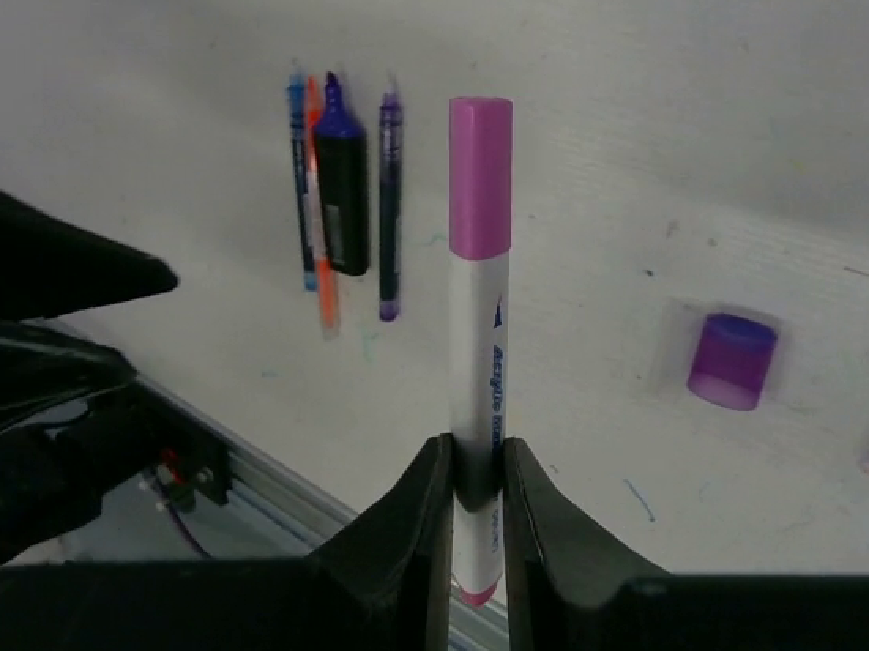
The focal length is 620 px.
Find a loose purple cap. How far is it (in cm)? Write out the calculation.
Pixel: (732, 363)
Edges: (719, 404), (744, 319)
Size in the image = √((744 − 719)² + (404 − 319)²) = 89 px
Physical size ≈ 3.4 cm
Distance from the camera = focal length × physical size / size in the image = 620 × 3.4 / 89 = 23.7 cm
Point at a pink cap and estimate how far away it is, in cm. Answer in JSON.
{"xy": [480, 177], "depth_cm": 11.8}
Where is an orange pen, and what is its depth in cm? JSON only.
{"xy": [325, 260], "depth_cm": 33.6}
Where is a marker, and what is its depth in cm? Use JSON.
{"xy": [483, 350], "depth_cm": 13.2}
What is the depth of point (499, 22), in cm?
23.4
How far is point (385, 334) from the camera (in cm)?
34.3
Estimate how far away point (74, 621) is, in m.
0.03
